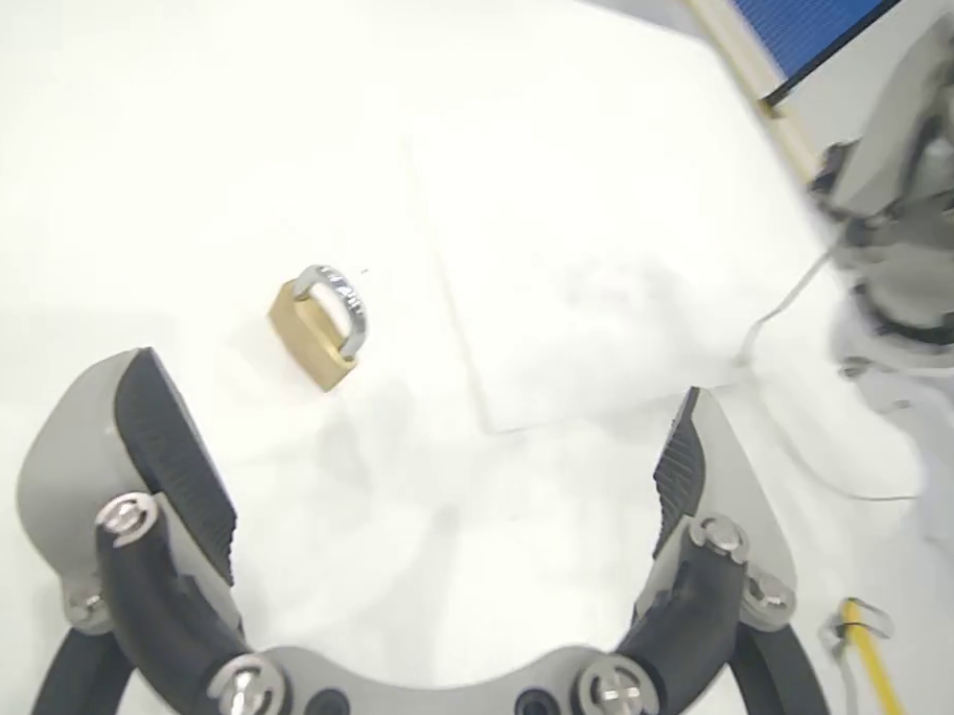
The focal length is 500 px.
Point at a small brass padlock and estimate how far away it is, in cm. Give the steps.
Position in the image: (312, 331)
Endpoints: (290, 280), (356, 361)
Apparent size = sqrt((356 - 290)^2 + (361 - 280)^2) = 104 px
Actual size: about 4.3 cm
Depth = focal length * actual size / apparent size = 500 * 4.3 / 104 = 20.7 cm
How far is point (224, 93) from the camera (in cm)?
25.6
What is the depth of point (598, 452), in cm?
30.4
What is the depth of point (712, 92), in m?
0.563
